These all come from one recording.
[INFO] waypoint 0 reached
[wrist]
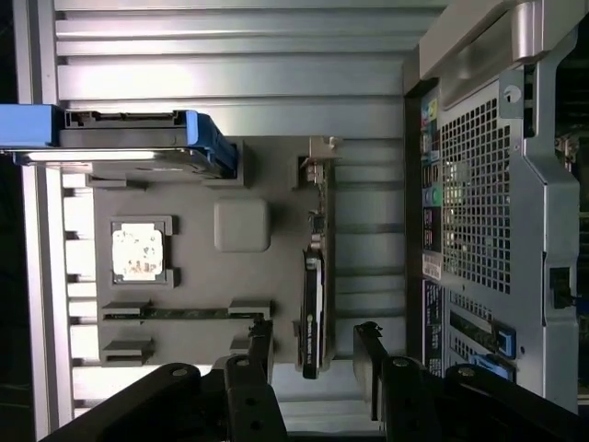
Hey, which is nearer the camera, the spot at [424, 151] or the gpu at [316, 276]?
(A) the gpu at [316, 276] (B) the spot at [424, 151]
A

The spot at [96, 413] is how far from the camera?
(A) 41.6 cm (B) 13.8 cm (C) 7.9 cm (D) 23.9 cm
C

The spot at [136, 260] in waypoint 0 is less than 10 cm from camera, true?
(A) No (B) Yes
A

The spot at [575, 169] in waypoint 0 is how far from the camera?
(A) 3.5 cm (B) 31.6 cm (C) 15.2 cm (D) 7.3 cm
B

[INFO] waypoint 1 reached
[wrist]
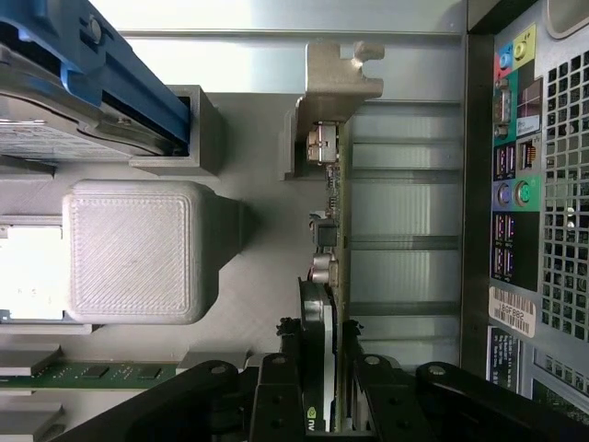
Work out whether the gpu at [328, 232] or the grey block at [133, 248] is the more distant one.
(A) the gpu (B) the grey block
A

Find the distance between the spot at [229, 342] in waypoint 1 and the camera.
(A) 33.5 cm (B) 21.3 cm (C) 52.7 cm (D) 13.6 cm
B

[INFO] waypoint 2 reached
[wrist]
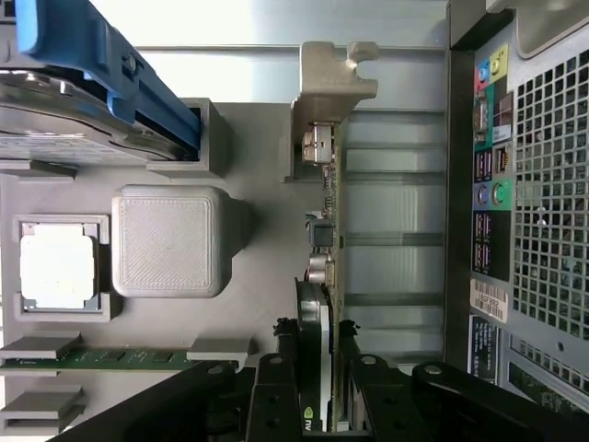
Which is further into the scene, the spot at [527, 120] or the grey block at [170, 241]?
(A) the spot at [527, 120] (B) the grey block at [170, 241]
A

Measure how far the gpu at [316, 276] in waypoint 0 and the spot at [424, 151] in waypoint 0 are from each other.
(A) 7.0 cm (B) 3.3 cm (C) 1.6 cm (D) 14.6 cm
D

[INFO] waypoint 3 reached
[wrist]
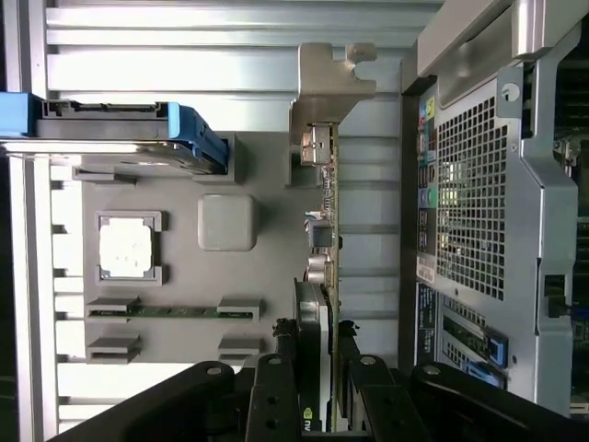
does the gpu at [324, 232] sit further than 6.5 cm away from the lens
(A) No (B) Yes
B

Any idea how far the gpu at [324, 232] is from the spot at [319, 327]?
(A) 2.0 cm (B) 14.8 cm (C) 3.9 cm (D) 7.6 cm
C

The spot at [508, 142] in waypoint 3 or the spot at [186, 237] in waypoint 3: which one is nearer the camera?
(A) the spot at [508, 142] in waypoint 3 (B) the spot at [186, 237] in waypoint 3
A

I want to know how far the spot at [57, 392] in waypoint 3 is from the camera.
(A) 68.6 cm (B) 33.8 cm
B

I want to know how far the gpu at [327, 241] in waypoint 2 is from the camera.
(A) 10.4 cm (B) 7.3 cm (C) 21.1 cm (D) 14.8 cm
D

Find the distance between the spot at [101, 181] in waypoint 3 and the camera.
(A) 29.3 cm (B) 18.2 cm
A

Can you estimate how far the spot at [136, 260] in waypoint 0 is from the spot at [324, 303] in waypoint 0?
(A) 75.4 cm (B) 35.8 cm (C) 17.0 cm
C

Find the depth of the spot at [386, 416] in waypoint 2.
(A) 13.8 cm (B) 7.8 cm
B

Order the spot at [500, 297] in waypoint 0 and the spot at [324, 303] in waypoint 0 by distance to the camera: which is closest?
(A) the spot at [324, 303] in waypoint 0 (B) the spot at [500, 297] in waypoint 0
B

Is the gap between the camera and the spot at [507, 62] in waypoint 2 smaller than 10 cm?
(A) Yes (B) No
B

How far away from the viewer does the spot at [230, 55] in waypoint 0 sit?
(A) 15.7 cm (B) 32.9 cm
B

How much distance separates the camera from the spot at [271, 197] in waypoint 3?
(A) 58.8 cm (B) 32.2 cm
B

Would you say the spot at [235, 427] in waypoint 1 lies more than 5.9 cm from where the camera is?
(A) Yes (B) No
A

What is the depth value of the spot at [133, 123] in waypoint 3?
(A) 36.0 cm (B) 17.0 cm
B

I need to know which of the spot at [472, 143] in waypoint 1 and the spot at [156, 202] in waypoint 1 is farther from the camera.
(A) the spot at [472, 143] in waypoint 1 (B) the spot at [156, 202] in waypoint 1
A

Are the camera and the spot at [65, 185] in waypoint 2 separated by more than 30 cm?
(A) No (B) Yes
A

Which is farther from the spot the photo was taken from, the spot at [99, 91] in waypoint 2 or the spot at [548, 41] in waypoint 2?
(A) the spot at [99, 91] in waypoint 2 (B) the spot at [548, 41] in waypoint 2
B

